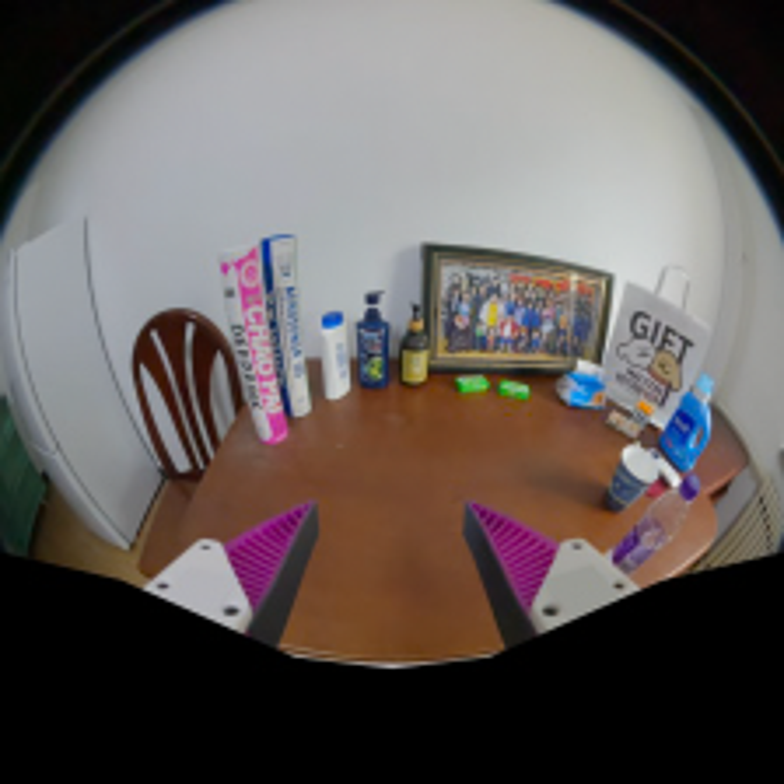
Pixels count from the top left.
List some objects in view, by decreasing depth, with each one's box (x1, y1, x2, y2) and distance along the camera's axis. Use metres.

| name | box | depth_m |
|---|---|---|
| framed group photo | [424, 245, 612, 374] | 0.772 |
| green small packet | [455, 374, 490, 392] | 0.765 |
| green small packet | [497, 382, 528, 399] | 0.741 |
| brown pump bottle | [399, 304, 430, 385] | 0.723 |
| brown wooden chair | [133, 308, 242, 578] | 0.705 |
| blue tissue pack | [556, 360, 606, 410] | 0.691 |
| dark blue pump bottle | [357, 290, 388, 388] | 0.676 |
| white bottle | [322, 312, 350, 399] | 0.640 |
| paper cup | [606, 444, 658, 511] | 0.420 |
| pink shuttlecock tube | [220, 245, 287, 444] | 0.396 |

